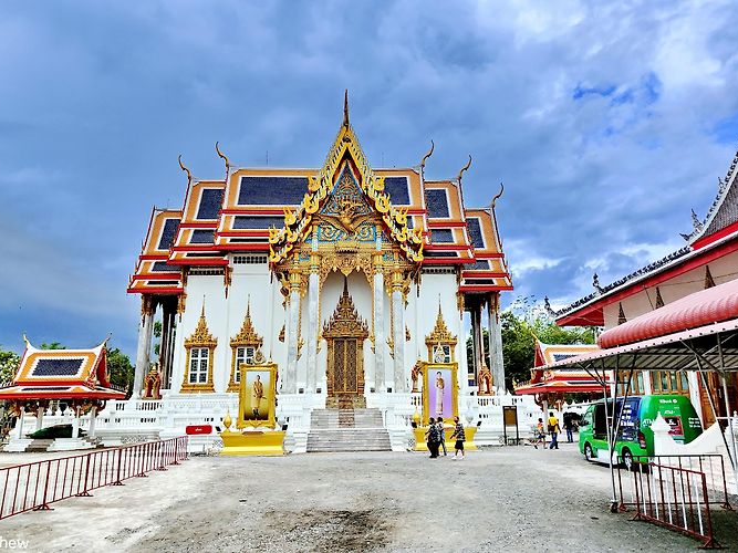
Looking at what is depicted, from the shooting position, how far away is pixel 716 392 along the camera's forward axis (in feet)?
35.6

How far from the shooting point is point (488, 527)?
619cm

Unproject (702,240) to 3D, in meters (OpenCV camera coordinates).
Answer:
(7.65, -0.83, 12.81)

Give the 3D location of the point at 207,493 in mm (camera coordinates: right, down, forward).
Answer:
(-2539, 3416, 8768)

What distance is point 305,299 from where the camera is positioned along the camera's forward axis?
2166 cm

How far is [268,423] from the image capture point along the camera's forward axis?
636 inches

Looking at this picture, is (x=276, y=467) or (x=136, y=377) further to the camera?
(x=136, y=377)

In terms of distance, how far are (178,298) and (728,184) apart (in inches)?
791

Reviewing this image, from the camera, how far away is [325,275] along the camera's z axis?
2119 cm

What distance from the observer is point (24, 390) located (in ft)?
61.3

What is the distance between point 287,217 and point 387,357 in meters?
6.50

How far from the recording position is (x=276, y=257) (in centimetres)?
2078

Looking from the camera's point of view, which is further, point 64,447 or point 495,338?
point 495,338

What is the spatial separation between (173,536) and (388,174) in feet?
75.9

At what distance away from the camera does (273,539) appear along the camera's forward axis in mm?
5837

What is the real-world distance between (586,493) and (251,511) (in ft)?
15.9

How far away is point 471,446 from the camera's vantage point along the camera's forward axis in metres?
16.5

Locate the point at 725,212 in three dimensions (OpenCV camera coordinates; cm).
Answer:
(807, -144, 1262)

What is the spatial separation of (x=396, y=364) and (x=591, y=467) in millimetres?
9363

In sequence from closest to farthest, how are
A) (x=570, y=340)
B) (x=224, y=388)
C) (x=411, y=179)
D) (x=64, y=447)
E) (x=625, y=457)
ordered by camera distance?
(x=625, y=457), (x=64, y=447), (x=224, y=388), (x=411, y=179), (x=570, y=340)

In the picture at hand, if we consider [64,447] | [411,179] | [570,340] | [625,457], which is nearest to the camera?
[625,457]

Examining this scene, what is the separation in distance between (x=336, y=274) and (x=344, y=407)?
5437 mm
